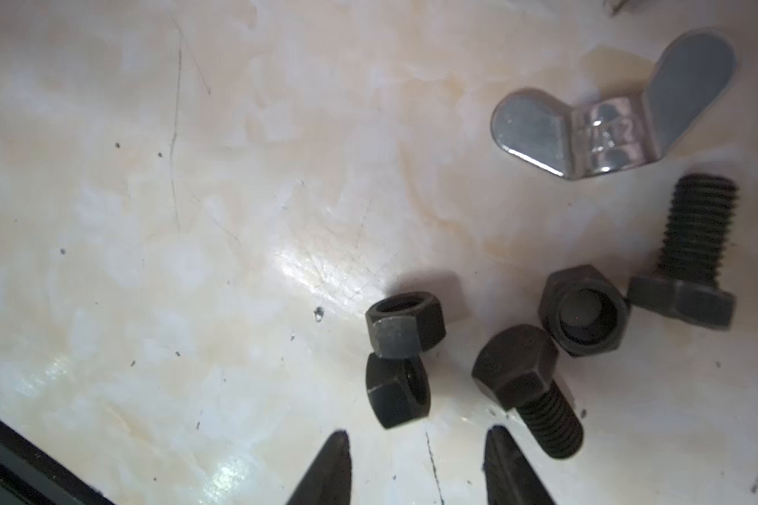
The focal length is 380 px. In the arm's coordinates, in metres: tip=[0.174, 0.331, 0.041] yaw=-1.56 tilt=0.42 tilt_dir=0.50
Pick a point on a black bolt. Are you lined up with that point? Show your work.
Black bolt: at (527, 387)
Where the gripper would land: (443, 395)
Error right in the picture: about 0.025 m
Error up in the picture: about 0.015 m
Picture right, in the arm's axes = (cos(yaw), sin(yaw)) = (cos(-1.56), sin(-1.56)) = (0.011, -1.000)
Picture up, in the arm's axes = (-sin(yaw), cos(yaw)) = (1.000, 0.011)
Move = error right * picture right + error up * picture up = 0.025 * (0.011, -1.000) + 0.015 * (1.000, 0.011) = (0.015, -0.025) m
New position = tip + move = (0.174, 0.331) + (0.015, -0.025) = (0.189, 0.306) m
Length of the move = sqrt(0.015^2 + (-0.025)^2) = 0.029 m
Lined up (within 0.02 m)? 0.029 >= 0.02, so no
